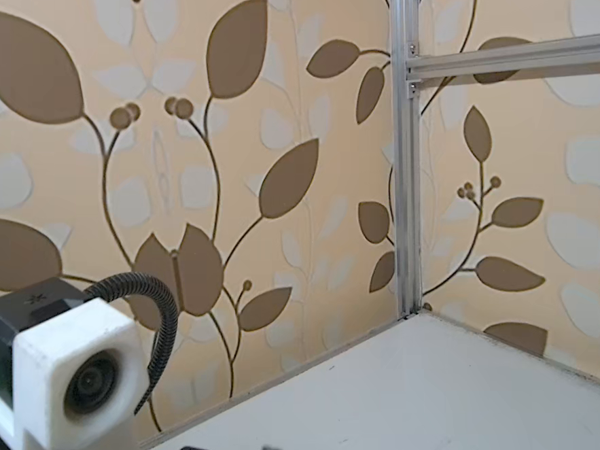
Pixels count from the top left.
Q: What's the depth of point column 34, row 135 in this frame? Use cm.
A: 50.5
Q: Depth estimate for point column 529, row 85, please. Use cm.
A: 72.3
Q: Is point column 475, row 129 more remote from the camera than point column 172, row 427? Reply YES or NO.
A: YES
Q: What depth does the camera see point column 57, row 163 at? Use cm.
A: 52.6
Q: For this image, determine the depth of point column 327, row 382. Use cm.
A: 71.8
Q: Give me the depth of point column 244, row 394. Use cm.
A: 75.8
